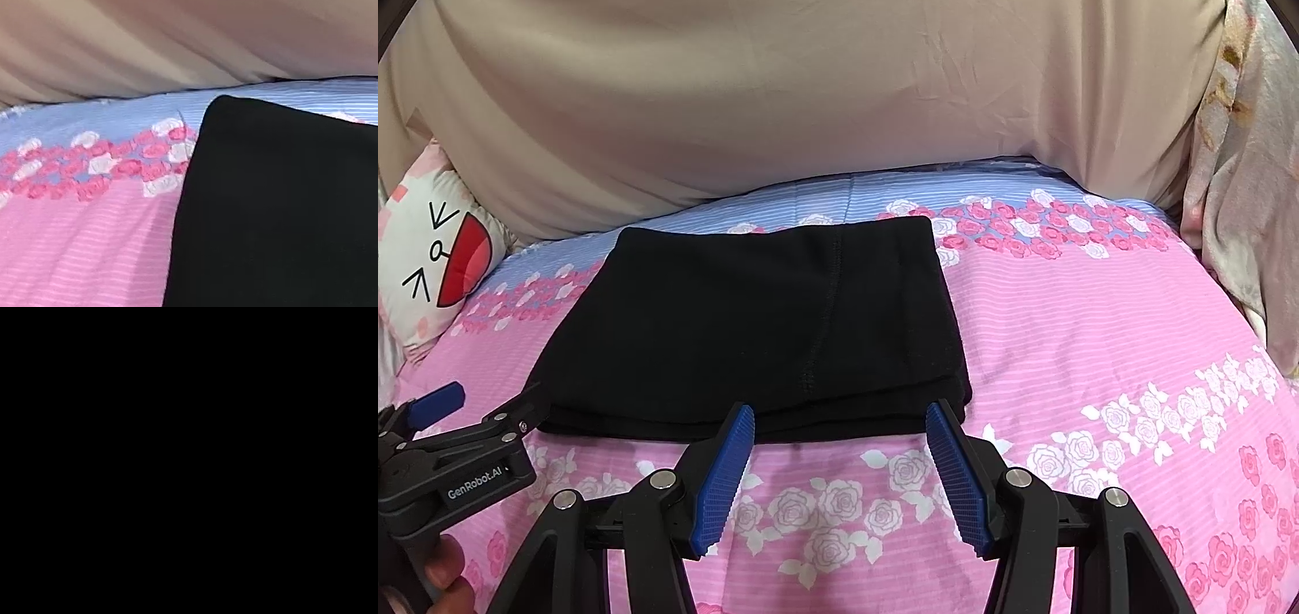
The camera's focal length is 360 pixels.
**Question:** How much distance separates the camera from the spot at (154,32)? Tell me briefly.
**Answer:** Maybe 406 mm.

**Question:** Camera-to-spot at (364,52) range? Tell me briefly.
**Answer:** Roughly 356 mm.

**Question:** What is the depth separation between the spot at (44,242) and the spot at (189,76), the farther of the two? Tell me briefly.
**Answer:** That's about 170 mm.

**Question:** Find the depth of the spot at (117,251). Tell me briefly.
**Answer:** The depth is 256 mm.

**Question:** What's the z-distance of the spot at (276,117) from the camera? Tell me briefly.
**Answer:** 291 mm or so.

**Question:** What distance is the spot at (233,202) from the camera at? Tell me briefly.
**Answer:** About 220 mm.

**Question:** Kindly provide the distance between the spot at (276,117) and the spot at (154,32). Tell me briefly.
**Answer:** They're about 199 mm apart.

